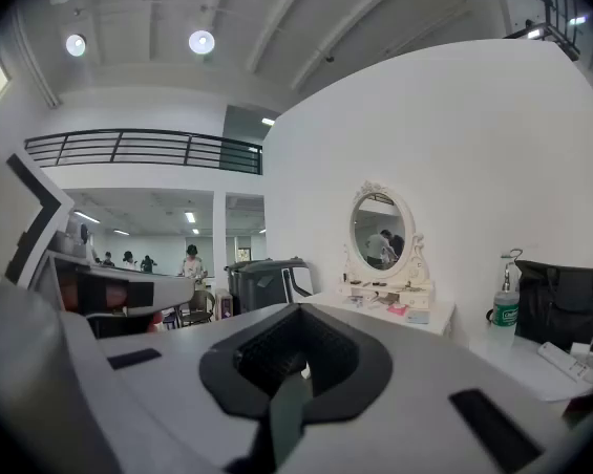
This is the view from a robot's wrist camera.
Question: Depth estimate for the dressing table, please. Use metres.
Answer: 0.716 m

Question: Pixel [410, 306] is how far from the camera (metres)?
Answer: 0.730 m

